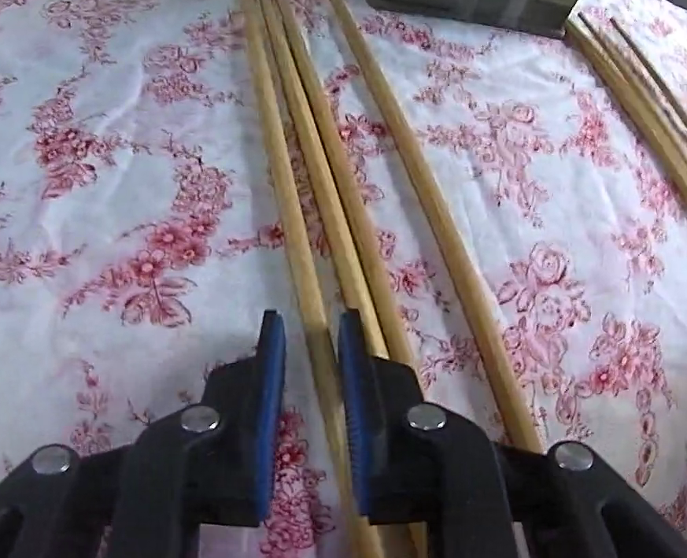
**Question:** Estimate the camera's range to pixel (x=623, y=197). Use cm.
**Answer:** 19.2 centimetres.

**Question:** distance camera pixel (x=405, y=288)
Use cm.
**Answer:** 15.0 centimetres.

**Question:** Is pixel (x=570, y=6) farther from the camera than pixel (x=578, y=477)?
**Answer:** Yes.

**Question:** What's the distance between pixel (x=405, y=288) and pixel (x=570, y=6)? Use cm.
**Answer:** 21.9 centimetres.

**Question:** From where this photo was taken, how far away is pixel (x=92, y=482)? Use cm.
**Answer:** 6.1 centimetres.

**Question:** How much distance lies between pixel (x=375, y=452) and pixel (x=233, y=327), point to point? Use cm.
**Answer:** 7.3 centimetres.

